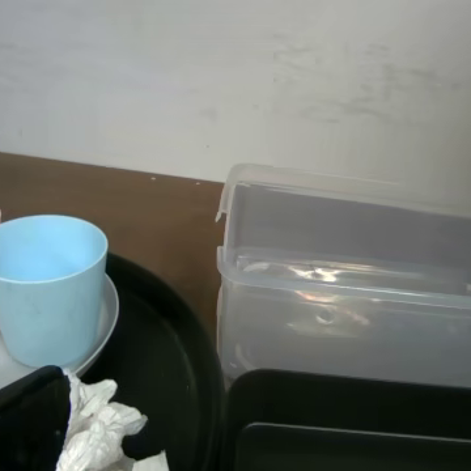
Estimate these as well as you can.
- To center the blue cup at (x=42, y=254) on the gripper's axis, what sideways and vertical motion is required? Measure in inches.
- left 6.4 in / down 2.6 in
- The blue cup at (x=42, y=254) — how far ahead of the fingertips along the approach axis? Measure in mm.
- around 193 mm
